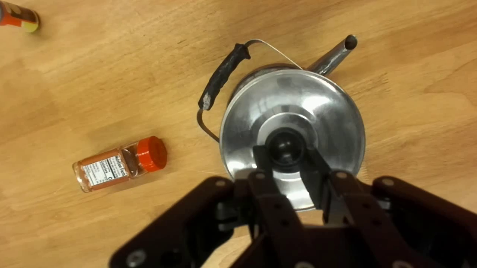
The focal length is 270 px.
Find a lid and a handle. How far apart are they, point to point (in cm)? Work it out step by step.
Lid: at (290, 99), depth ≈ 17.5 cm
Handle: at (239, 54), depth ≈ 26.6 cm
Offset in the image plane ≈ 6.5 cm
Depth offset = 26.6 - 17.5 = 9.1 cm
Distance = √(offset in the image plane² + depth offset²) = √(6.5² + 9.1²) = 11.2 cm
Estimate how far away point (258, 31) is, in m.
0.32
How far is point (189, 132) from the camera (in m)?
0.36
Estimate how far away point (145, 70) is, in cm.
34.7
